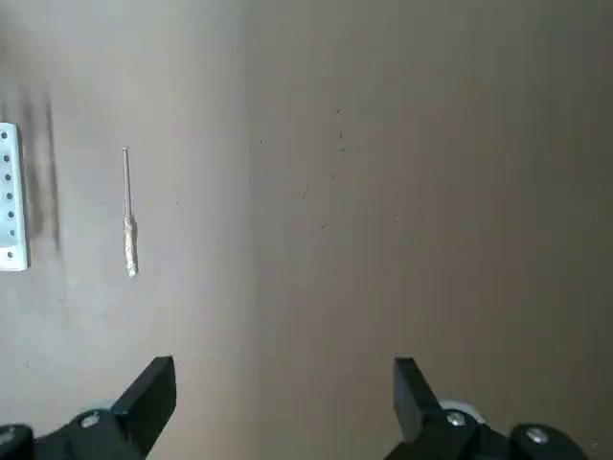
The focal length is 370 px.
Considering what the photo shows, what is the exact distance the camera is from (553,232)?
0.571 m

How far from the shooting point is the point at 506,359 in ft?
1.953

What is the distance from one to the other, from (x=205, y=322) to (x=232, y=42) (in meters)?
0.422

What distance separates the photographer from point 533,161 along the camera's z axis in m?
0.557

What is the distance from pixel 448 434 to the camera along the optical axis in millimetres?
90

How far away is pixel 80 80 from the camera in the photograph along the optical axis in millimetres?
535

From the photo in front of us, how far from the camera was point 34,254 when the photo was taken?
1.857 ft

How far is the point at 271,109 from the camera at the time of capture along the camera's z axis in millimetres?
544

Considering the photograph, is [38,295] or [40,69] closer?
[40,69]

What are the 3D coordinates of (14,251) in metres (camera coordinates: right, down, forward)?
(-0.441, 0.030, 0.554)

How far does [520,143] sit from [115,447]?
0.623 meters

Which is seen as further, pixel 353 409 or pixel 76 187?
pixel 353 409

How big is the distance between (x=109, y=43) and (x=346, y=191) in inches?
15.89

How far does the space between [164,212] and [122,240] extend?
7.9cm

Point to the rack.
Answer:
[11,197]

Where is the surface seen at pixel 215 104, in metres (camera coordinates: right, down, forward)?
(-0.134, -0.186, 0.542)

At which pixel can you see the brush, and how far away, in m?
(128, 212), 0.559 m

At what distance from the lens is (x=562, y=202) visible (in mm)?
565
